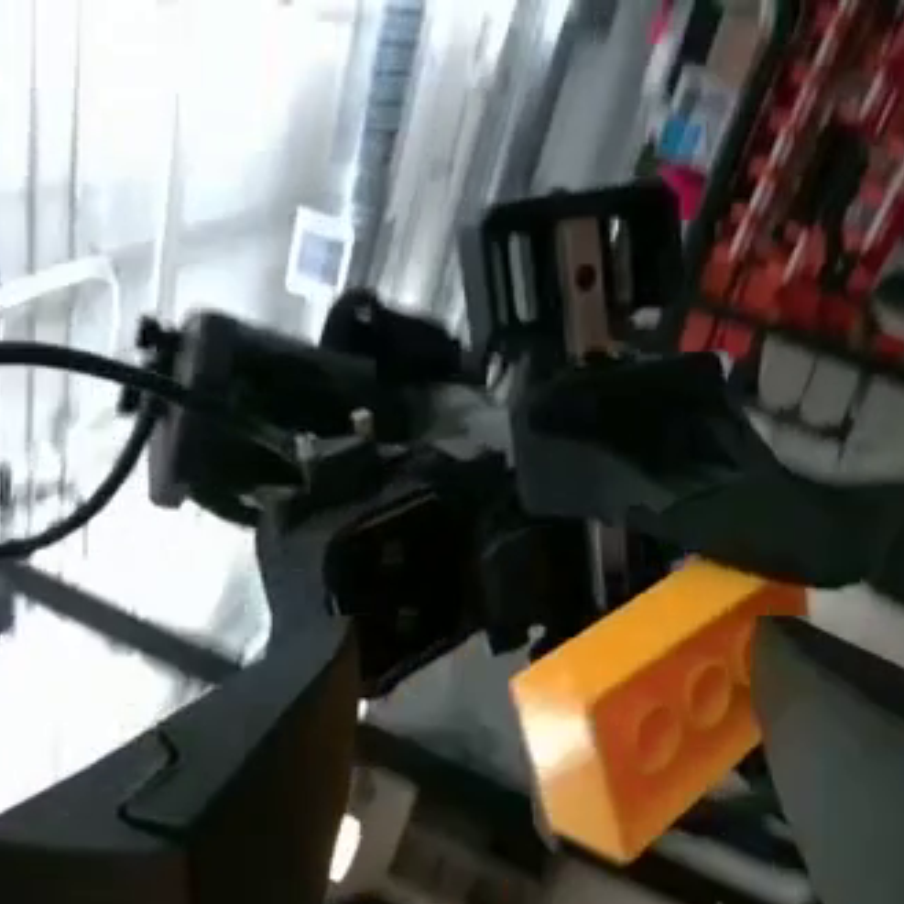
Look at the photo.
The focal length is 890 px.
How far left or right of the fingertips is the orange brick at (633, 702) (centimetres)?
Right by 1.7 centimetres.

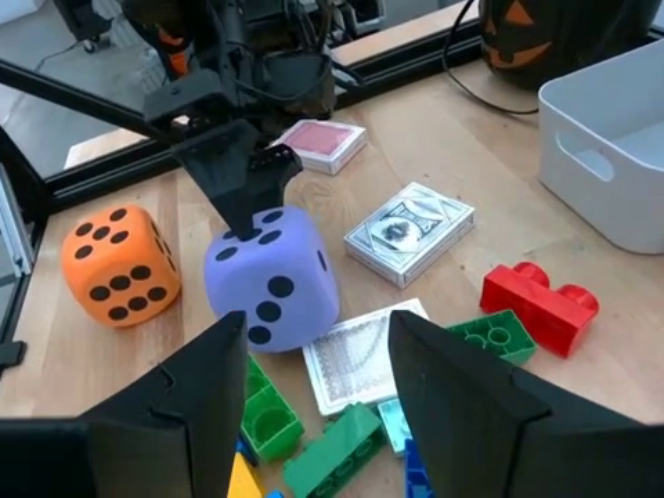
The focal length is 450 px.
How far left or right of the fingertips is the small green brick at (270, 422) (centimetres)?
Left by 1.4 centimetres.

